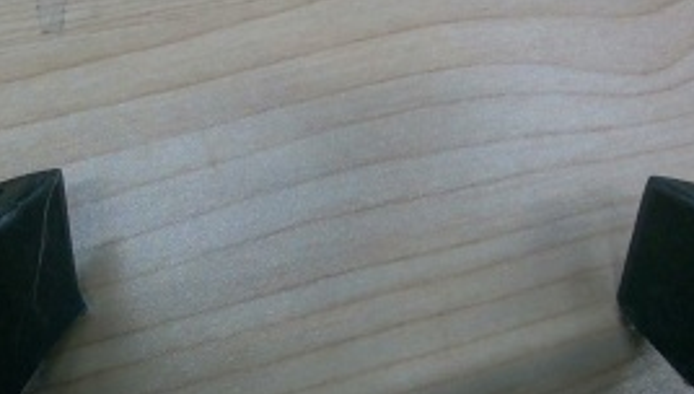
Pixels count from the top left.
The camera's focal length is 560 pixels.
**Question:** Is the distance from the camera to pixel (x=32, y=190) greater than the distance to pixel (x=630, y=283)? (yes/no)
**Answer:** no

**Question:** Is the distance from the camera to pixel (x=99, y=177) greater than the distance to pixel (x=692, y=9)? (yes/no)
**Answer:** no

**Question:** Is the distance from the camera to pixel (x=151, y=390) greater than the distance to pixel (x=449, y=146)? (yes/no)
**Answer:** no

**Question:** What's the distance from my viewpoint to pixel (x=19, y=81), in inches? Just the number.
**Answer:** 4.4

